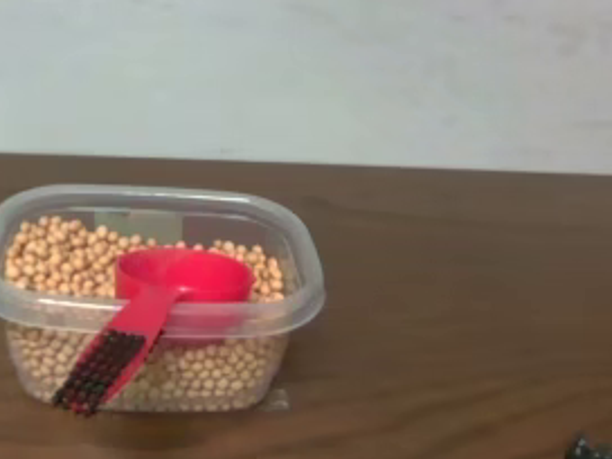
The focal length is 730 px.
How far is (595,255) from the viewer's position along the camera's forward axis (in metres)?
0.572

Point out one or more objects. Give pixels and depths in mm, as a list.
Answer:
- pale wall (138, 7): 559 mm

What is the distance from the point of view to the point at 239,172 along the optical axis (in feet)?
2.025

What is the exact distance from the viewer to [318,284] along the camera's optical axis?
331 mm

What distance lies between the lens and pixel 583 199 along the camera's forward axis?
0.670 m

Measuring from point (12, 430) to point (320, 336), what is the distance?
18.1cm

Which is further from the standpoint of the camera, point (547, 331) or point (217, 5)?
point (217, 5)

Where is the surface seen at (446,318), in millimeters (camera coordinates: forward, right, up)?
(464, 83, -55)

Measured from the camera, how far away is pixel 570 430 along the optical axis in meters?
0.387

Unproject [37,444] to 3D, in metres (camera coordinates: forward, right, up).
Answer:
(0.312, -0.122, -0.098)

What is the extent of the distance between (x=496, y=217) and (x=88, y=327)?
401 millimetres

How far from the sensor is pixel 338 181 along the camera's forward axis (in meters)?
0.627

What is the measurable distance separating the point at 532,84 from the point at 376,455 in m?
0.431

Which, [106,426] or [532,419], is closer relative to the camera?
[106,426]

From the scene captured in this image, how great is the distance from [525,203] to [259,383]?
0.364 m

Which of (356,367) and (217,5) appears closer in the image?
(356,367)

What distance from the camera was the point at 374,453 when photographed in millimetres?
347

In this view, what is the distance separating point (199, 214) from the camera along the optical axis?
396 millimetres
